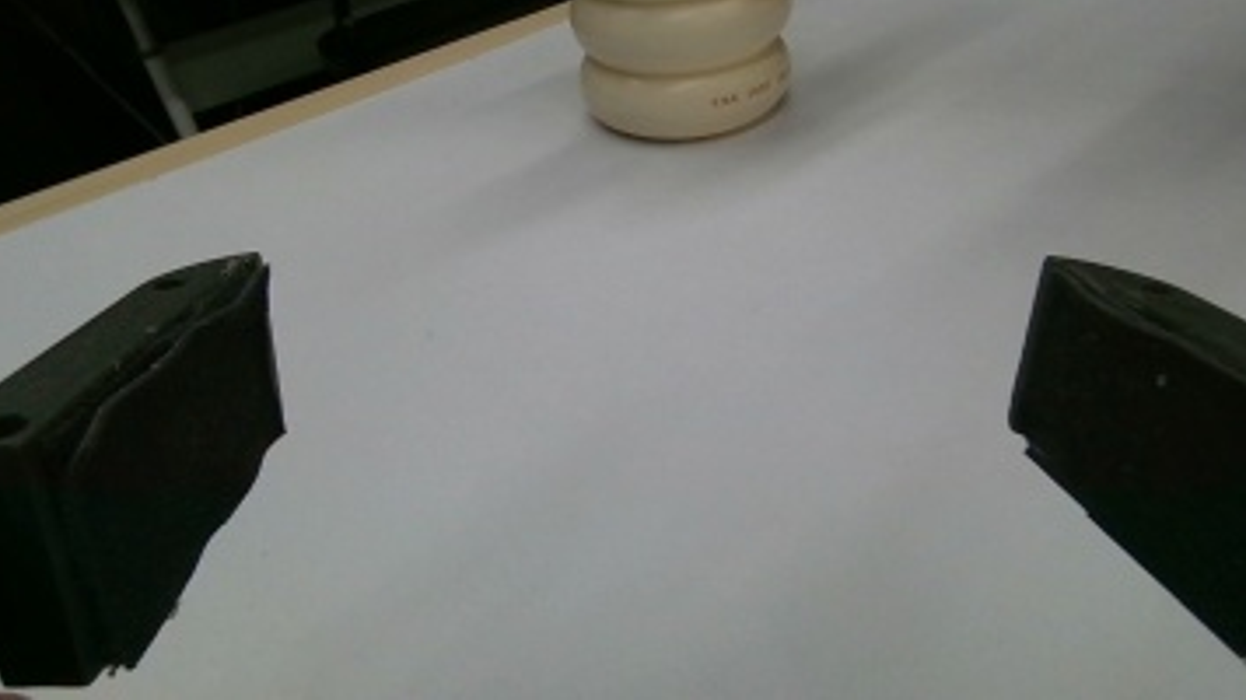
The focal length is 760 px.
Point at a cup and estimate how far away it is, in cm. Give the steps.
Location: (677, 8)
Edge pixels: (572, 8), (789, 8)
Span in the image = 789 - 572 = 217 px
Physical span ~ 9.6 cm
Depth = focal length * physical span / span in the image = 760 * 9.6 / 217 = 33.6 cm
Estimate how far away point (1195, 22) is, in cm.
40.7
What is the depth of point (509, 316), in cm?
27.2
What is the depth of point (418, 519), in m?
0.206
